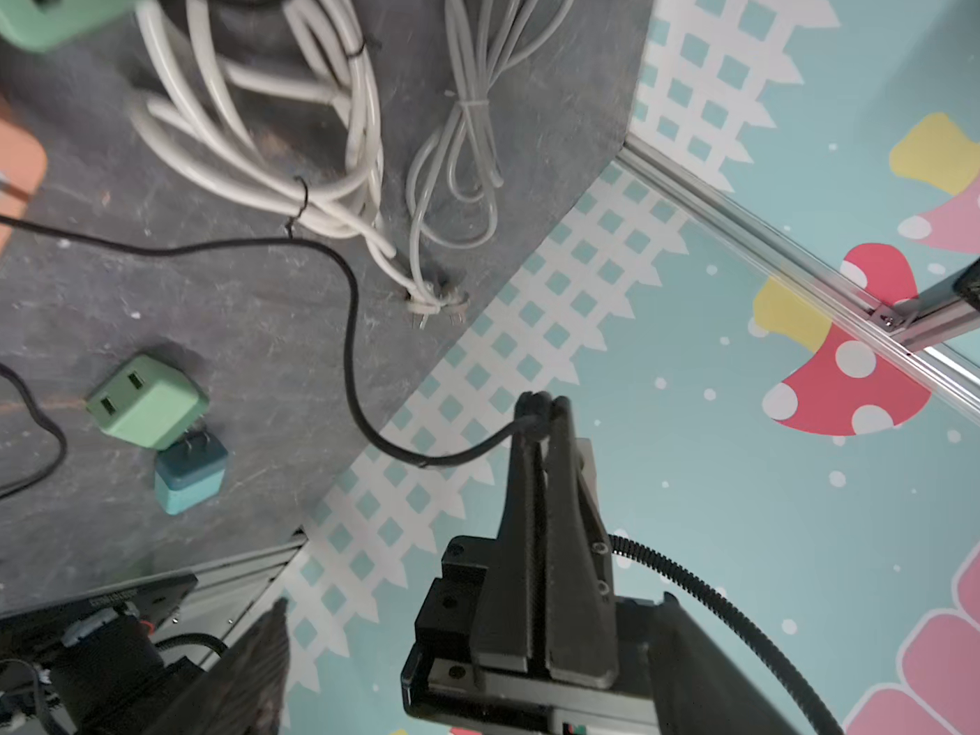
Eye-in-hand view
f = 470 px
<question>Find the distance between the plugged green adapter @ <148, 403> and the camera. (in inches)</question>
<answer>10.1in</answer>
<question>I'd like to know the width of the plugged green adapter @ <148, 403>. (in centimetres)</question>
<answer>5.1cm</answer>
